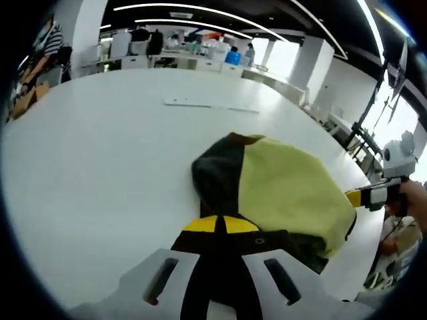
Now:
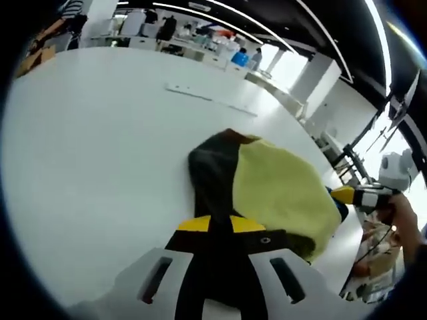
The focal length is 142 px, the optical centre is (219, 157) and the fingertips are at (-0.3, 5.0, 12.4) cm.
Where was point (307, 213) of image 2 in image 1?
[314, 210]
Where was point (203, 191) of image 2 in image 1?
[203, 198]
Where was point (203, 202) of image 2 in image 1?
[205, 207]
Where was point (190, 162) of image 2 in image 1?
[193, 171]
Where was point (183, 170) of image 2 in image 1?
[188, 179]
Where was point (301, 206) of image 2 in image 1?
[309, 203]
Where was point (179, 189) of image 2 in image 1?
[184, 197]
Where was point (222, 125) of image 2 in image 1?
[225, 128]
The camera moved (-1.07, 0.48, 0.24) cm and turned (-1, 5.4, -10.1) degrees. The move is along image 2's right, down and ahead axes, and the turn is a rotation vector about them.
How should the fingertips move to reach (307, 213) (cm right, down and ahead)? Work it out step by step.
In image 1: (314, 210)
Lens distortion: too large to triangulate
Estimated depth ~ 13.0 cm
Right of the camera ~ 10.0 cm
Down from the camera ~ 6.4 cm
Offset = (right, down, depth) - fingertips = (10.0, 6.4, 13.0) - (-0.3, 5.0, 12.4) = (10.3, 1.4, 0.6) cm
Would closing now pinch that exact spot? no
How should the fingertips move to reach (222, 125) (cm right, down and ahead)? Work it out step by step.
In image 1: (225, 128)
Lens distortion: small
Corrected for the turn = (225, 128) rotated by (1, -5.4, 10.1) degrees = (217, 126)
Parallax in x = 217 - 222 = -5 px, too small to triangulate
Estimated depth ~ 29.3 cm
Right of the camera ~ 0.6 cm
Down from the camera ~ -6.8 cm
Offset = (right, down, depth) - fingertips = (0.6, -6.8, 29.3) - (-0.3, 5.0, 12.4) = (0.9, -11.8, 16.9) cm
Would closing now pinch that exact spot? no
